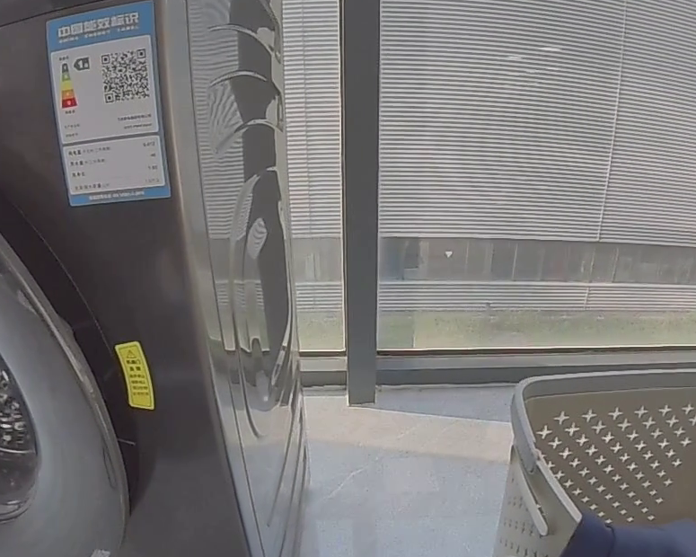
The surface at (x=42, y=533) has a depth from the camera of 13.3 in.
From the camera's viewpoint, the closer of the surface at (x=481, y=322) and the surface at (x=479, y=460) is the surface at (x=479, y=460).
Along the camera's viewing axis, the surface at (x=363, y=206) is 35.6 in out.
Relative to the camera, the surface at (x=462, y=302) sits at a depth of 45.5 in.
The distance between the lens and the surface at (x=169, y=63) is 9.5 in.
